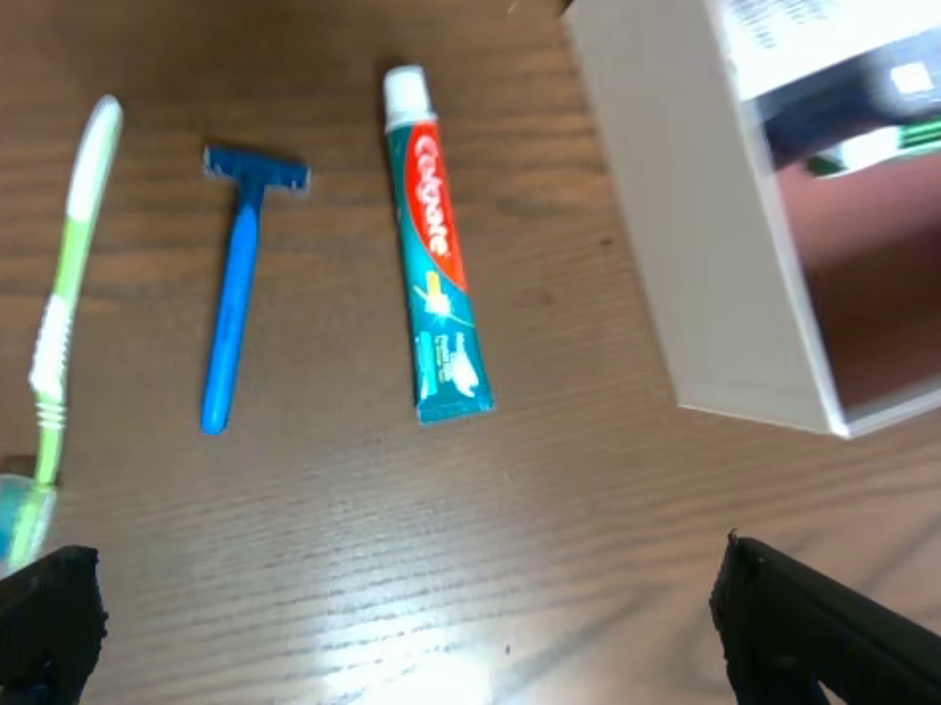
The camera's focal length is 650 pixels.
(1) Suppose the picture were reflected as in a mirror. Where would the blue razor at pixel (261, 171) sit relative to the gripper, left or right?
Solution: right
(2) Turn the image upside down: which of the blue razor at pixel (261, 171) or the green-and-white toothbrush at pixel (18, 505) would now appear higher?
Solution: the green-and-white toothbrush
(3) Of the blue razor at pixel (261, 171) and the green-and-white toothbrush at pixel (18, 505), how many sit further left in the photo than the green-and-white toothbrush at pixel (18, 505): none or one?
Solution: none
